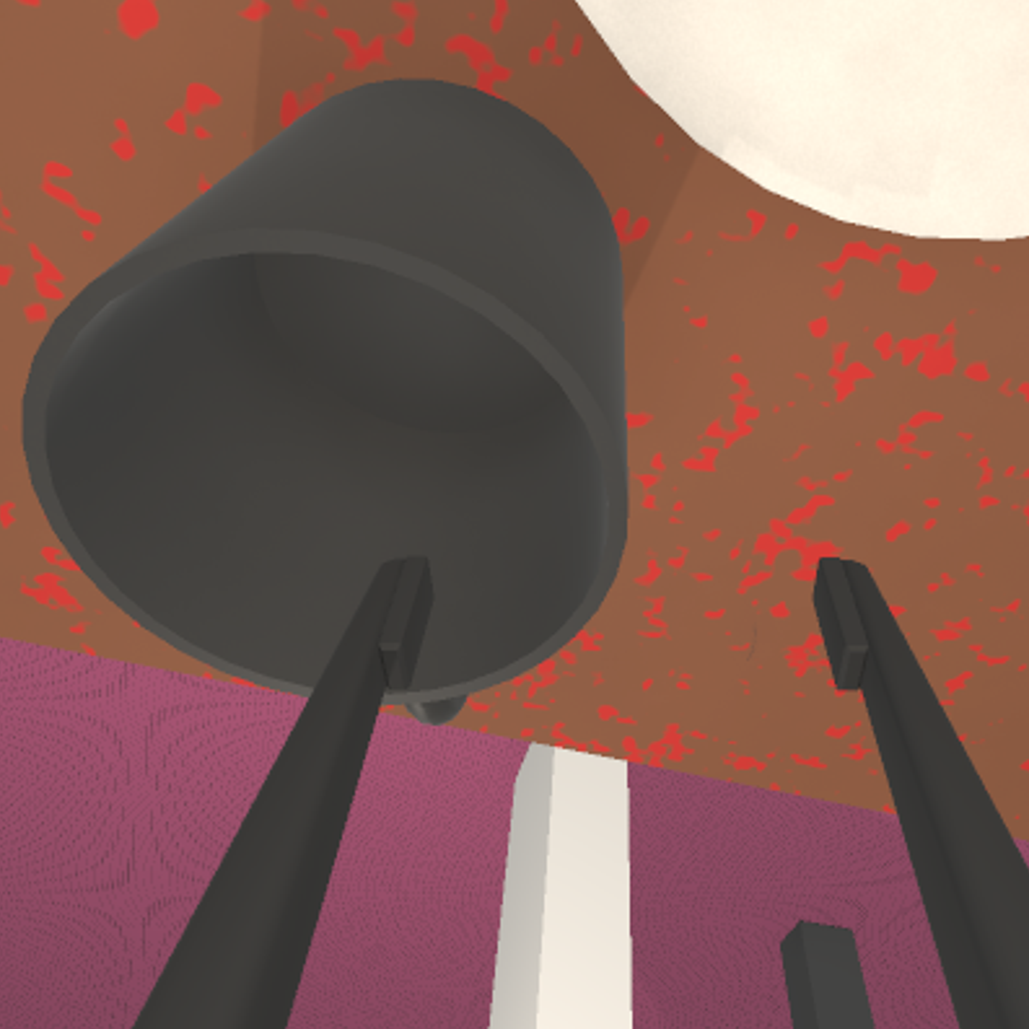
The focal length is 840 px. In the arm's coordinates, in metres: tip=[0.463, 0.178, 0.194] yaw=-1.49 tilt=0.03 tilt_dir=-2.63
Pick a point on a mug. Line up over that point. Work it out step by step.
Mug: pixel (353, 397)
Going straight down, the gripper lands at: (617, 231)
Offset right in the image ≈ -0.067 m
Offset up in the image ≈ -0.042 m
Image right, in the arm's axes = (cos(yaw), sin(yaw)) = (cos(-1.49), sin(-1.49)) = (0.081, -0.997)
Image up, in the arm's axes = (-sin(yaw), cos(yaw)) = (0.997, 0.081)
Move = offset right × image right + offset up × image up = -0.067 × (0.081, -0.997) + (-0.042) × (0.997, 0.081) = (-0.047, 0.063) m
Target = tip + move = (0.463, 0.178) + (-0.047, 0.063) = (0.416, 0.241) m
Length of the move = √((-0.047)² + 0.063²) = 0.079 m
Already lined up (within 0.02 m)? 0.079 ≥ 0.02, so no
